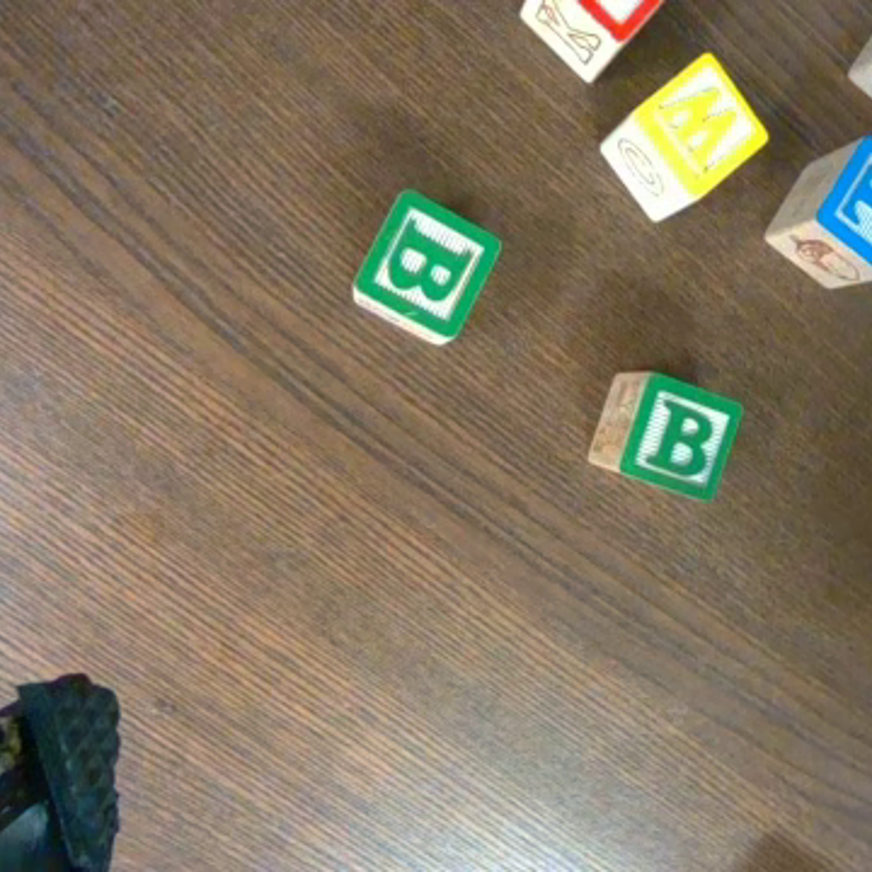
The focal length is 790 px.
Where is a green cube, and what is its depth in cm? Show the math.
Position in the image: (432, 257)
Endpoints: (398, 325), (453, 215)
Size in the image = √((453 − 398)² + (325 − 215)²) = 123 px
True size ≈ 3.2 cm
Distance from the camera = focal length × true size / size in the image = 790 × 3.2 / 123 = 20.6 cm
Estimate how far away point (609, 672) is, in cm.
25.4
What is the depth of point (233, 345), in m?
0.228
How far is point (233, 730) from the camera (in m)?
0.235
